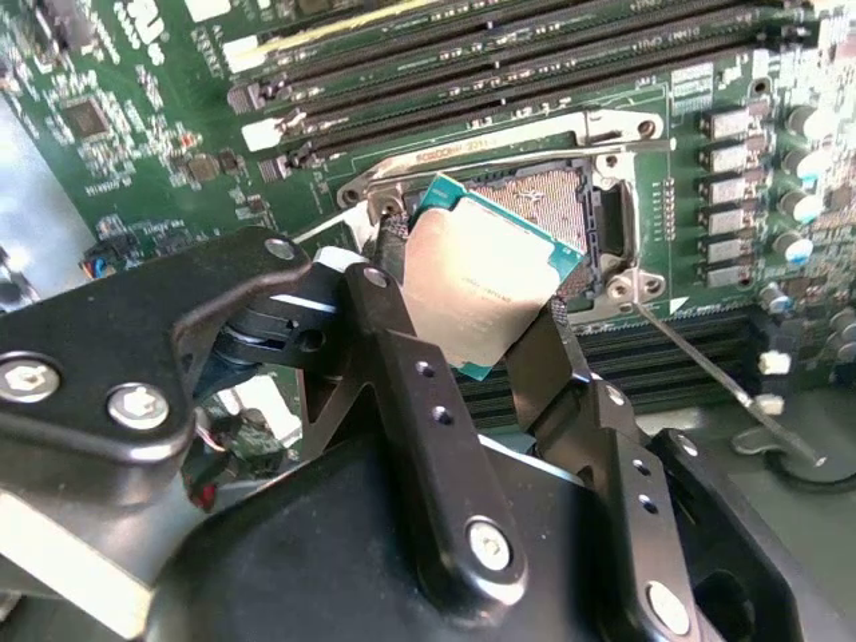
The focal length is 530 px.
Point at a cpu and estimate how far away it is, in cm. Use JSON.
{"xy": [471, 274], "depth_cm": 14.5}
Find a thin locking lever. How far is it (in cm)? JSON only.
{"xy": [710, 368], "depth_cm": 15.8}
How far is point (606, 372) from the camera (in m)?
0.207
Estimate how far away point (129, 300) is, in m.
0.074
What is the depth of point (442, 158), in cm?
16.4
